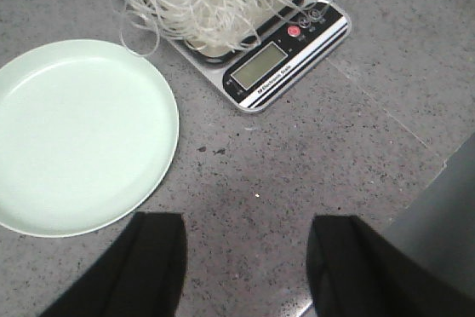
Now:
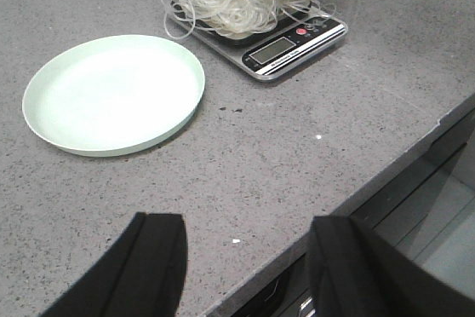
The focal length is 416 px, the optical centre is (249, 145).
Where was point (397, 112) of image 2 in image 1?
[402, 152]
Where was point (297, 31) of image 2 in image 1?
[289, 30]
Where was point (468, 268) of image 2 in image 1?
hidden
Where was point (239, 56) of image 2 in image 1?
[218, 76]
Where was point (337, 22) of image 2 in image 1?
[338, 13]
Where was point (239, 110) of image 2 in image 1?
[221, 151]
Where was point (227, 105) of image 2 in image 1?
[207, 143]
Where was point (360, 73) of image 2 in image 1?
[362, 88]
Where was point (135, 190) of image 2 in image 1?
hidden
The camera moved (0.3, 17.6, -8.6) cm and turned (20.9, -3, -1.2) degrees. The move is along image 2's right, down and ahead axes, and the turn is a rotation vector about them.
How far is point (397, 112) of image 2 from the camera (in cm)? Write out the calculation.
Match in image 1: (402, 152)
Lens distortion: small
Without the rotation = (402, 152) rotated by (-20.9, 3, 1.2) degrees = (439, 318)
Shift in y = 318 - 112 = 206 px
Pixels from centre = 318 - 145 = 173 px
Depth = (focal length × move down - pixels from centre × move ahead) / shift = (416 × 17.6 - 173 × (-8.6)) / 206 = (7321.6 - (-1487.8)) / 206 = 8809.4 / 206 = 42.8 cm
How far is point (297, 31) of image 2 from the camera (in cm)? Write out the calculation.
Match in image 1: (289, 30)
Lens distortion: small
Without the rotation = (289, 30) rotated by (-20.9, 3, 1.2) degrees = (310, 186)
Shift in y = 186 - 31 = 155 px
Pixels from centre = 186 - 145 = 41 px
Depth = (focal length × move down - pixels from centre × move ahead) / shift = (416 × 17.6 - 41 × (-8.6)) / 155 = (7321.6 - (-352.6)) / 155 = 7674.2 / 155 = 49.5 cm
